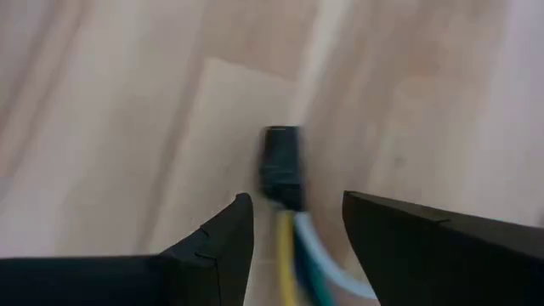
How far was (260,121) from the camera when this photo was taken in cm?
12.7

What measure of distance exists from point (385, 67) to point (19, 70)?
171 millimetres

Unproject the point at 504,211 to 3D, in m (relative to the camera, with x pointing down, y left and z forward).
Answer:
(0.026, -0.107, 0.126)

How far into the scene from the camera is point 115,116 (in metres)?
0.126

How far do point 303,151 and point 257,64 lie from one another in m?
0.046

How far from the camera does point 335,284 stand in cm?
12.1

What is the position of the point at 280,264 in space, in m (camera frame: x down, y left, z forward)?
(0.048, -0.003, 0.119)

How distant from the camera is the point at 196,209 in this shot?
0.124m

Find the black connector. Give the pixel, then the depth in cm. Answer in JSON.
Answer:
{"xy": [280, 166], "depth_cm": 11.9}

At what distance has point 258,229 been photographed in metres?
0.124

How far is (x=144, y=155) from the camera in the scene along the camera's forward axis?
0.125m

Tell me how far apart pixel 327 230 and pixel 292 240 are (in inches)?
0.67

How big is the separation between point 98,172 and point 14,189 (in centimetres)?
3.8

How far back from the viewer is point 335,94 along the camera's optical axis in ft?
0.421

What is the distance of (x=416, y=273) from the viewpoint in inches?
2.55
